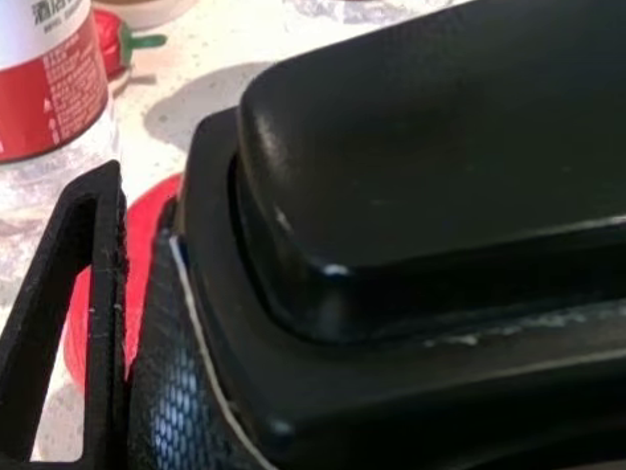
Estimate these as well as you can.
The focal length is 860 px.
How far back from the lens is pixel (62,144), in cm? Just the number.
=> 25.8
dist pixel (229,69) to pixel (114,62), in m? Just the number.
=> 0.054
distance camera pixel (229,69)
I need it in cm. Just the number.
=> 39.3
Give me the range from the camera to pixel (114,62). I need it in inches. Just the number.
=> 14.5
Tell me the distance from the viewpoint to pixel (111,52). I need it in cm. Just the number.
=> 36.7
